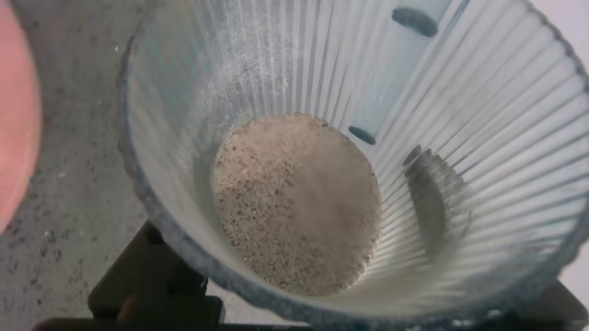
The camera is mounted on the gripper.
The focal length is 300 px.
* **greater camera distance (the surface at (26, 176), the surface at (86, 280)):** the surface at (86, 280)
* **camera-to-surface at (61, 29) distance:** 154 mm
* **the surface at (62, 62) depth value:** 157 mm
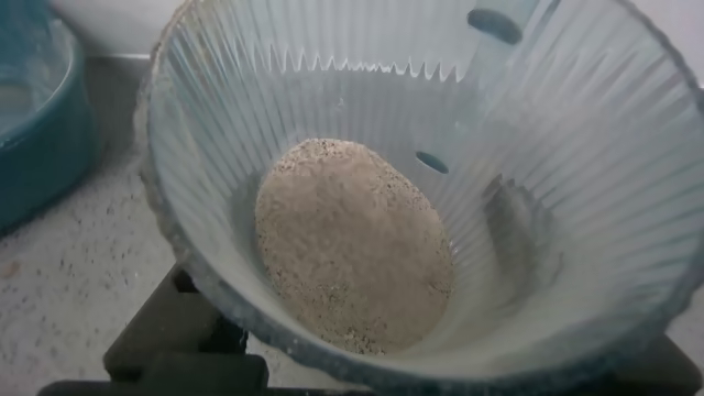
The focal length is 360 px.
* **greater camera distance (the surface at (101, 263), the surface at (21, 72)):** the surface at (21, 72)
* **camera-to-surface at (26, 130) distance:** 174 mm
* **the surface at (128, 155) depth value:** 267 mm
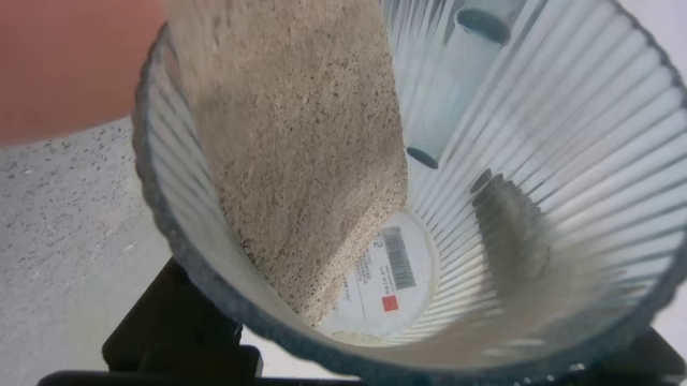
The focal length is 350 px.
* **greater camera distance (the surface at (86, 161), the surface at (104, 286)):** the surface at (104, 286)
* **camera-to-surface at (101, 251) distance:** 303 mm
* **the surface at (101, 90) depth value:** 167 mm
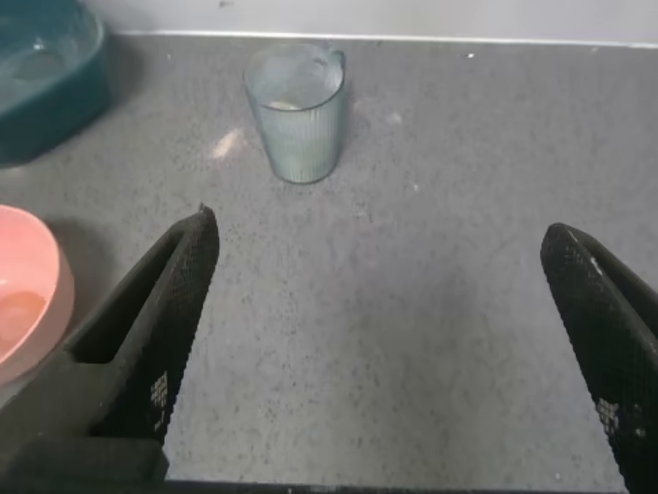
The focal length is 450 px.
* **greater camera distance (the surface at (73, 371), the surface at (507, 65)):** the surface at (507, 65)
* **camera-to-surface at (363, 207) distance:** 432 mm
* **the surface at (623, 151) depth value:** 456 mm
